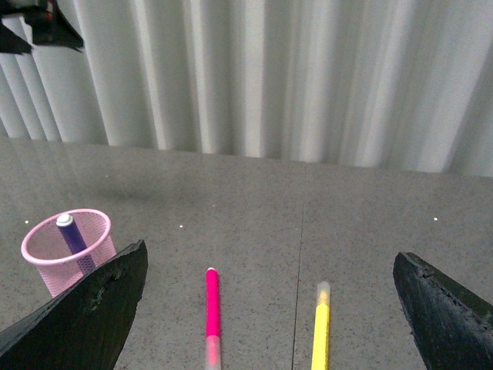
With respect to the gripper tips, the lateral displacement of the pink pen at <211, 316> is 4.7 centimeters to the left.
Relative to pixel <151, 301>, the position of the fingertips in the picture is higher.
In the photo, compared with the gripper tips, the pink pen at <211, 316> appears lower.
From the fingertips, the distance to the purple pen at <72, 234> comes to 28.5 centimeters.
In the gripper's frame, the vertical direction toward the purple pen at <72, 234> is down.
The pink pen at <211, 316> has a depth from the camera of 33.5 centimeters.
